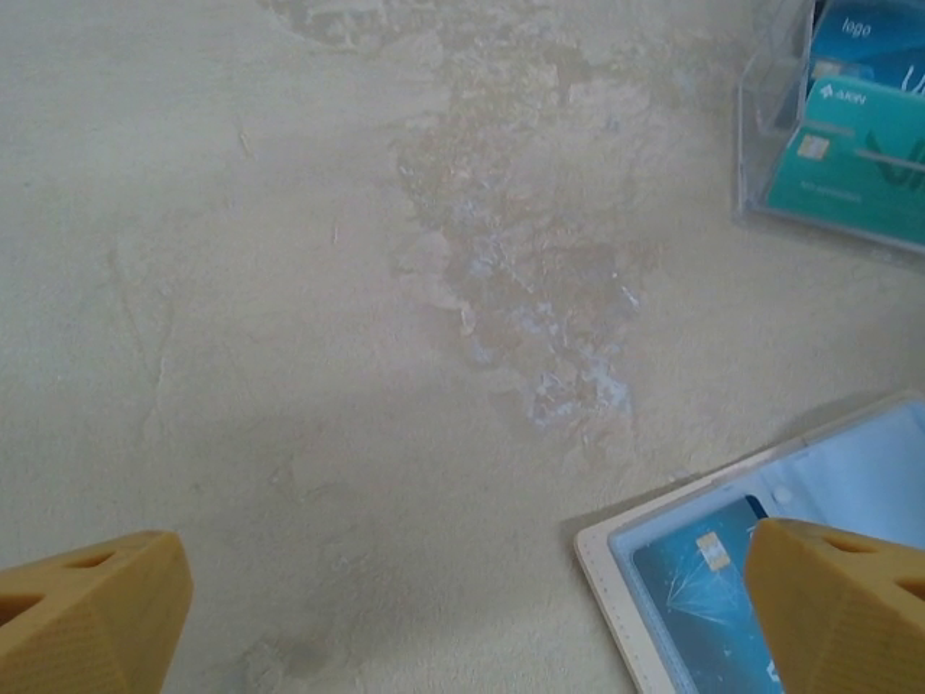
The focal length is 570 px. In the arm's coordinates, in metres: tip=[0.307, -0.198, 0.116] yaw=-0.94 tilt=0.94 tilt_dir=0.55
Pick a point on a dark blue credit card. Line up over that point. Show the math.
Dark blue credit card: at (691, 567)
Going straight down, the gripper lands at: (426, 589)
Gap right in the picture ≈ 0.086 m
Gap up in the picture ≈ 0.006 m
Picture right, in the arm's axes = (cos(yaw), sin(yaw)) = (cos(-0.94), sin(-0.94)) = (0.590, -0.808)
Picture up, in the arm's axes = (-sin(yaw), cos(yaw)) = (0.808, 0.590)
Move = gap right × picture right + gap up × picture up = 0.086 × (0.590, -0.808) + 0.006 × (0.808, 0.590) = (0.056, -0.066) m
Goal = tip + move = (0.307, -0.198) + (0.056, -0.066) = (0.363, -0.264) m
Length of the move = √(0.056² + (-0.066)²) = 0.087 m
Lined up before moving (within 0.02 m)? 0.087 ≥ 0.02, so no
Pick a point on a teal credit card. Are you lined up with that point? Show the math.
Teal credit card: at (849, 172)
Going straight down, the gripper lands at: (426, 589)
Gap right in the picture ≈ 0.177 m
Gap up in the picture ≈ 0.164 m
Picture right, in the arm's axes = (cos(yaw), sin(yaw)) = (cos(-0.94), sin(-0.94)) = (0.590, -0.808)
Picture up, in the arm's axes = (-sin(yaw), cos(yaw)) = (0.808, 0.590)
Move = gap right × picture right + gap up × picture up = 0.177 × (0.590, -0.808) + 0.164 × (0.808, 0.590) = (0.237, -0.046) m
Goal = tip + move = (0.307, -0.198) + (0.237, -0.046) = (0.544, -0.244) m
Length of the move = √(0.237² + (-0.046)²) = 0.241 m
Lined up (within 0.02 m)? 0.241 ≥ 0.02, so no
